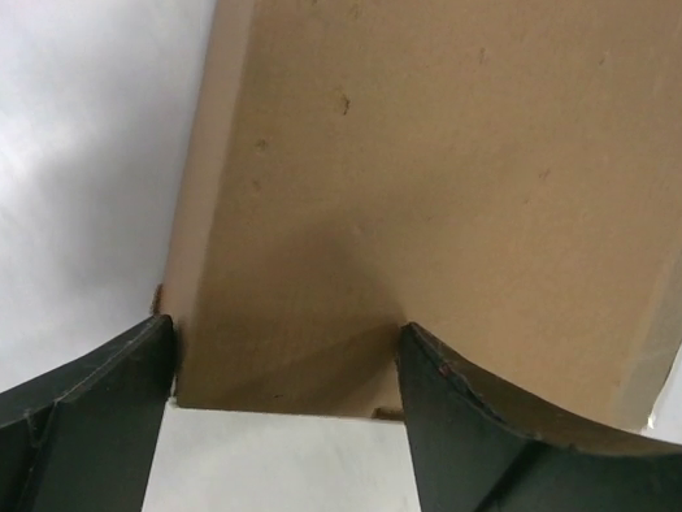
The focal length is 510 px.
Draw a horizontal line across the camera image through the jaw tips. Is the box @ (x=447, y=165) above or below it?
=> above
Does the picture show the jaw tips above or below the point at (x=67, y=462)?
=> above
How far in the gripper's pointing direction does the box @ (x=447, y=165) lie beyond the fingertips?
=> about 2.7 cm
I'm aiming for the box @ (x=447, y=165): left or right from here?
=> right
